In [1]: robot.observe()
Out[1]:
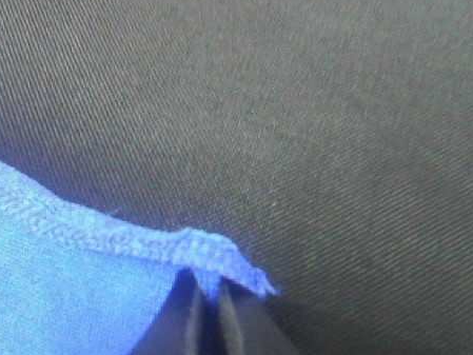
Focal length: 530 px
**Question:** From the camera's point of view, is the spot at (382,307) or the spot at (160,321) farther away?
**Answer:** The spot at (382,307) is deeper.

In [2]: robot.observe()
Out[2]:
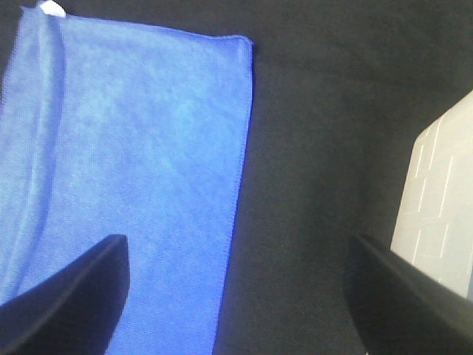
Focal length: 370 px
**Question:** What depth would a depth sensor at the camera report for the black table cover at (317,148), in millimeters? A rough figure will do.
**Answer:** It's roughly 424 millimeters from the lens.

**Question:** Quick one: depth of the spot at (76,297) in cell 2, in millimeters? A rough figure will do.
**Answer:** I'd say 84 millimeters.

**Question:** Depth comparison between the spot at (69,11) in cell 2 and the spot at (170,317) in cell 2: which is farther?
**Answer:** The spot at (69,11) in cell 2 is the more distant one.

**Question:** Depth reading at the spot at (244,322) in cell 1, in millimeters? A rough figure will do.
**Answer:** Approximately 92 millimeters.

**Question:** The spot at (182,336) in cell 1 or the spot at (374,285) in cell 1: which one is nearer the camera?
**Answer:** The spot at (182,336) in cell 1 is nearer the lens.

